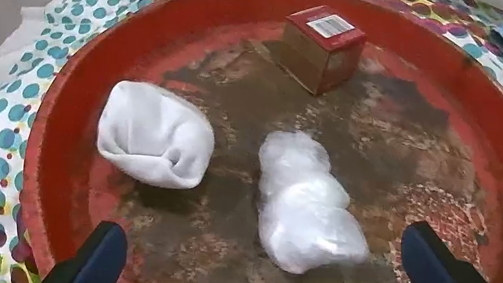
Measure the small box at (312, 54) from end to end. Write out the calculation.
Real size: about 6.0 cm
Opposite edges: (294, 79), (342, 16)
Size in pixels = sqrt((342 - 294)^2 + (79 - 16)^2) = 79 px
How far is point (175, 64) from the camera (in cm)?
25.7
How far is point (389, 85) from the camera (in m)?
0.274
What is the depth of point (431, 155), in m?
0.228
